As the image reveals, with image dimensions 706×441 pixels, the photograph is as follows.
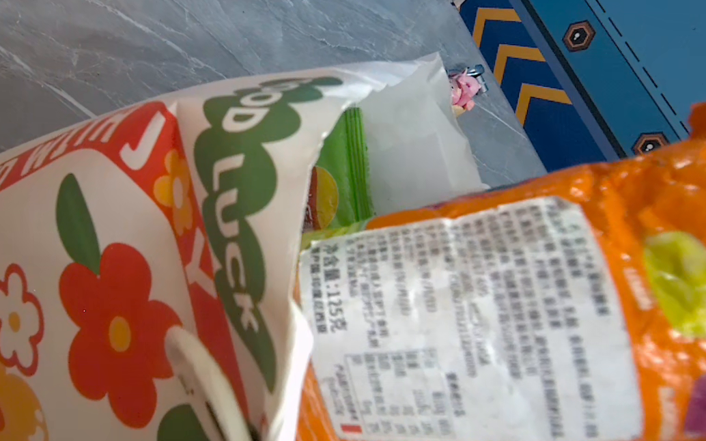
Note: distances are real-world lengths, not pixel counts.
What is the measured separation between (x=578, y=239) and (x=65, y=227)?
0.130 m

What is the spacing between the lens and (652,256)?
0.098 meters

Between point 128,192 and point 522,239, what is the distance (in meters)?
0.094

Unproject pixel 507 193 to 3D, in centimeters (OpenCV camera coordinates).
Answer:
(3.3, -0.6, 11.1)

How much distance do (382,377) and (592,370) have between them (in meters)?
0.038

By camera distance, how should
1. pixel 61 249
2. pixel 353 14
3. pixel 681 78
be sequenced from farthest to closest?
pixel 681 78
pixel 353 14
pixel 61 249

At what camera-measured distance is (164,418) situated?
0.379 feet

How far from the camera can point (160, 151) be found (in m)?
0.110

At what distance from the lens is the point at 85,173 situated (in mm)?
119

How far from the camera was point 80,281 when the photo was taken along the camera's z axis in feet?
0.401

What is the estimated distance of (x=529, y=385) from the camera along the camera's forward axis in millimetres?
99

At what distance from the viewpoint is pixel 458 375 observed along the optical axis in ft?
0.331

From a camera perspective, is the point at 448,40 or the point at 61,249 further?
the point at 448,40

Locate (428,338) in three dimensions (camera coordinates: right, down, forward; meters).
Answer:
(0.014, 0.022, 0.101)

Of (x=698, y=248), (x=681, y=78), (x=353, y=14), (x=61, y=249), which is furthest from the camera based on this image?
(x=681, y=78)

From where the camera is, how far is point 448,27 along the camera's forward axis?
818 millimetres

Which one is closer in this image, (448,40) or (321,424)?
(321,424)

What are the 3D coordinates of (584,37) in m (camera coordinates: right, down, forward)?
(0.358, -0.278, 0.815)

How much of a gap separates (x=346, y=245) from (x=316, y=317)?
0.057ft

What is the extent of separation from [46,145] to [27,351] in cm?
6.4

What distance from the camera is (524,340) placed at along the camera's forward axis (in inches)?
3.83

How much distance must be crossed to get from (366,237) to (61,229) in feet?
0.296
